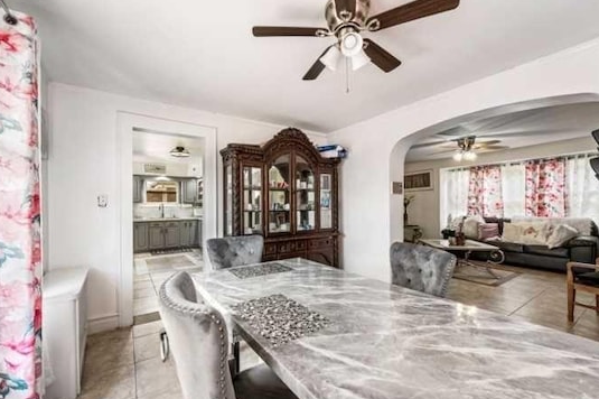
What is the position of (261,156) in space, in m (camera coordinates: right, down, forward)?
(-0.46, -0.50, 3.23)

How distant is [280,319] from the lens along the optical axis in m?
1.11

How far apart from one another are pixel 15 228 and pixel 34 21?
110 centimetres

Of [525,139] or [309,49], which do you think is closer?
[309,49]

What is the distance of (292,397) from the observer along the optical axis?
1.04 m

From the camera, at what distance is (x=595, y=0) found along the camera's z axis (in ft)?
5.18

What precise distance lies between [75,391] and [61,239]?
1357 mm

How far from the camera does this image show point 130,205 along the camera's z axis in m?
2.75

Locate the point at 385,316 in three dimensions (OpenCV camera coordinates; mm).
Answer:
(357, 490, 1149)

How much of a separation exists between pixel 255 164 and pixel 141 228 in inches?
193

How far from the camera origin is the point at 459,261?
204 inches

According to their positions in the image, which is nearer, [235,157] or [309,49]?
[309,49]

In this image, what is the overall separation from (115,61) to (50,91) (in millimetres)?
875

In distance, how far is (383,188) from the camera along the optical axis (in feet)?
11.1

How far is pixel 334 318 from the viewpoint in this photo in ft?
3.71

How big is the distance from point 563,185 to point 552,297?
2.90 metres

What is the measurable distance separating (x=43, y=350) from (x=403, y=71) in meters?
3.10

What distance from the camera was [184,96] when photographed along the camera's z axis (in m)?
2.76

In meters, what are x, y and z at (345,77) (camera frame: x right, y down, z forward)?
(0.40, -1.06, 2.44)

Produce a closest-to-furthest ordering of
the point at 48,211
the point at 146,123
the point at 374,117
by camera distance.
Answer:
the point at 48,211, the point at 146,123, the point at 374,117

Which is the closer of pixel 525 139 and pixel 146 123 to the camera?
pixel 146 123

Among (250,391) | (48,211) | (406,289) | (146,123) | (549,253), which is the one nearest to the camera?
(250,391)

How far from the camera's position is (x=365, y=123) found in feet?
12.0
